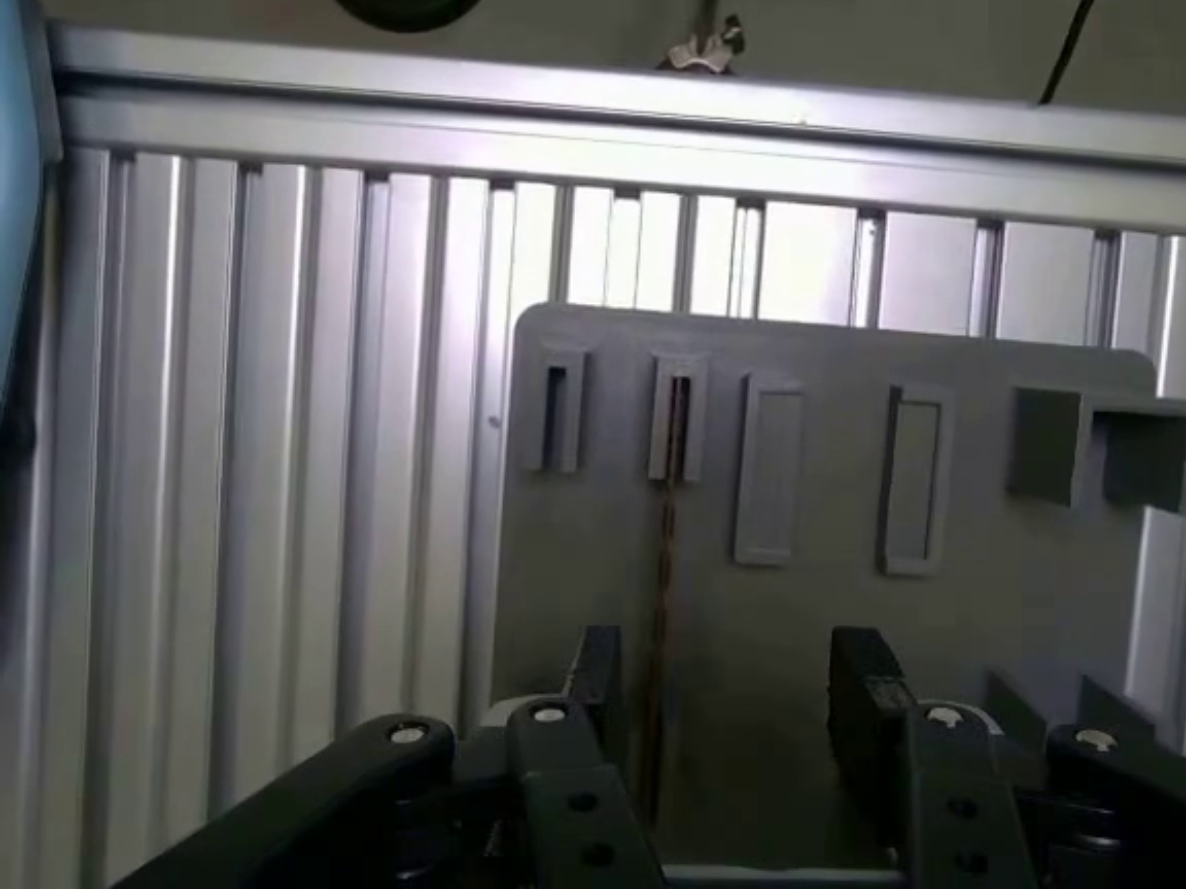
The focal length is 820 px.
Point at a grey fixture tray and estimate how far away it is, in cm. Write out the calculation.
Pixel: (939, 492)
Edges: (498, 574), (1129, 624)
Size in the image = √((1129 − 498)² + (624 − 574)²) = 633 px
True size ≈ 20.6 cm
Distance = focal length × true size / size in the image = 820 × 20.6 / 633 = 26.7 cm
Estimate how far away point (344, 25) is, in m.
1.05
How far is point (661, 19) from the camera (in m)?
1.05
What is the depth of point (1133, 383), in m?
0.26
